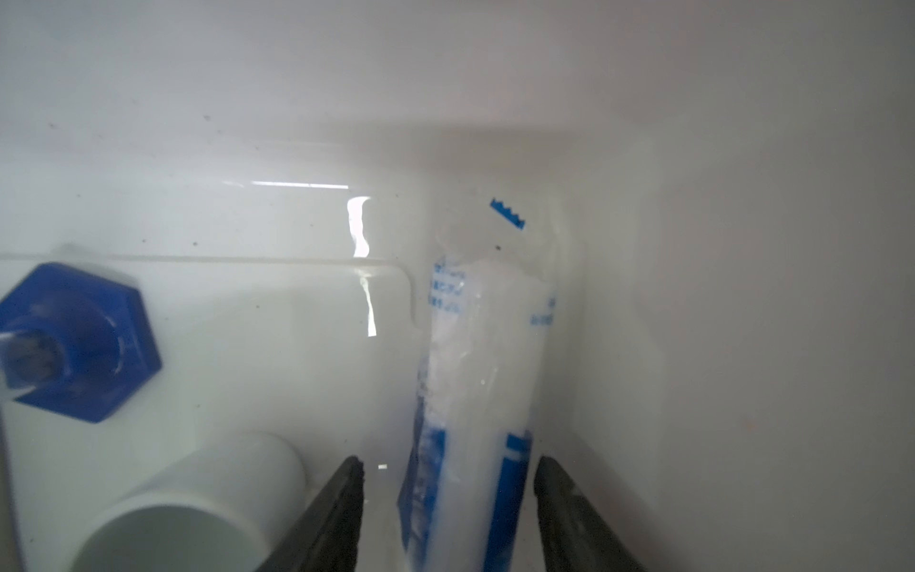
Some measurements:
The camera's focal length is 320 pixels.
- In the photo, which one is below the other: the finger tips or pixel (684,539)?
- Pixel (684,539) appears below the finger tips in the photo.
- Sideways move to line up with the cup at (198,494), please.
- Roughly 5.3 cm left for the cup at (198,494).
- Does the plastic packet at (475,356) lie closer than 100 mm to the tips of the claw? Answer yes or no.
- yes
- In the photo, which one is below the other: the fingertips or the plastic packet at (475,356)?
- In the photo, the fingertips are below the plastic packet at (475,356).
